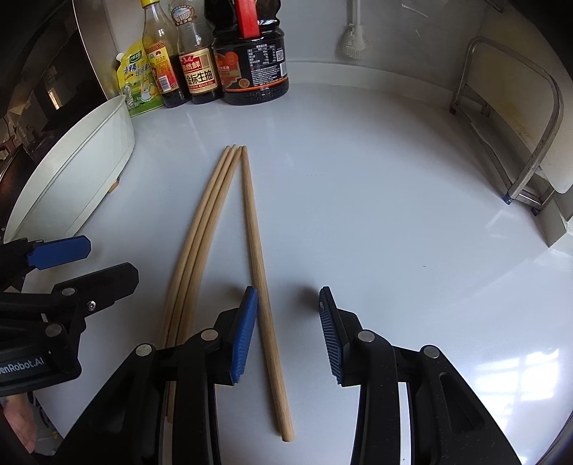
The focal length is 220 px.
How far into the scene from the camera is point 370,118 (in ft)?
0.74

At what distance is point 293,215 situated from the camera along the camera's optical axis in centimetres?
15.9

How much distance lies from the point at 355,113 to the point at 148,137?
30.0 centimetres

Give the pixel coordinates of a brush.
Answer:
(354, 32)

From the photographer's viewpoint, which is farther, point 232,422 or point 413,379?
point 232,422

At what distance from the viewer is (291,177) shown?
179 mm

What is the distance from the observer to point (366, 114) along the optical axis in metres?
0.23

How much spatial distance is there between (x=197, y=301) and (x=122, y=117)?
0.25m

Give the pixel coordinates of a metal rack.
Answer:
[516,118]

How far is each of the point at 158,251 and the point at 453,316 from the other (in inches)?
8.71

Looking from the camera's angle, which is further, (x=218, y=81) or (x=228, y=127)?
(x=218, y=81)

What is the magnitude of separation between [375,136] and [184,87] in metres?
0.33

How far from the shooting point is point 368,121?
0.22 metres

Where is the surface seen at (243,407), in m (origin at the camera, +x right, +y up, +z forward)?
(-0.025, -0.093, 0.097)

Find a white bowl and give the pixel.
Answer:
[85, 157]

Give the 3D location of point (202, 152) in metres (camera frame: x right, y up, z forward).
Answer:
(-0.093, 0.099, 0.212)

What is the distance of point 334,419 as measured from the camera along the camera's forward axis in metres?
0.09

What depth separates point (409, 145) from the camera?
19.8cm

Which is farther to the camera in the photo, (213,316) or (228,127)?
(228,127)

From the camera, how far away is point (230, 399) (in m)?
0.10
